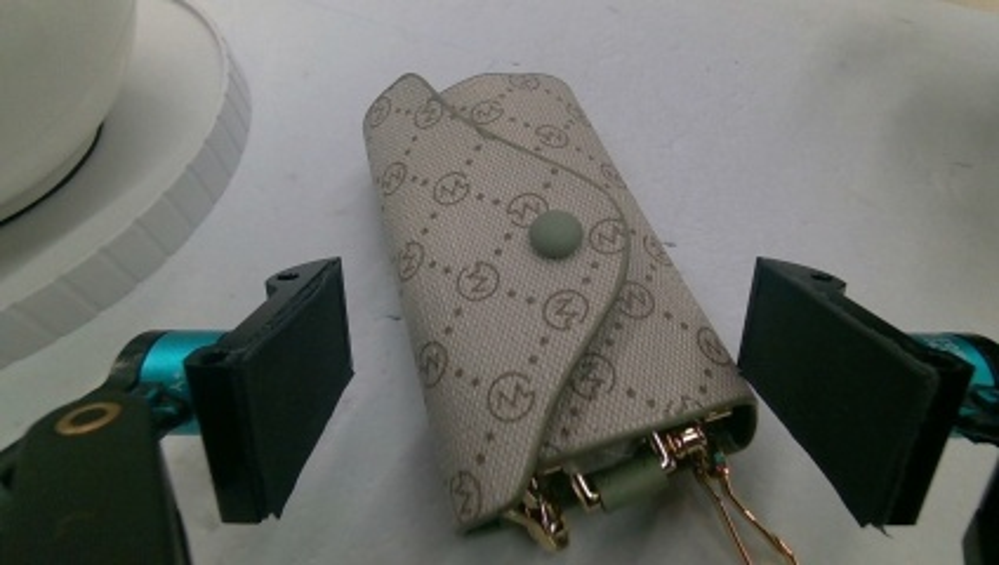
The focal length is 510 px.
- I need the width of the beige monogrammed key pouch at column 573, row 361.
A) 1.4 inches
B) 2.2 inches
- B
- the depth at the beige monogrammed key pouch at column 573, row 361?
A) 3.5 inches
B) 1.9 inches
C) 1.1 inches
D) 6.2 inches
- A
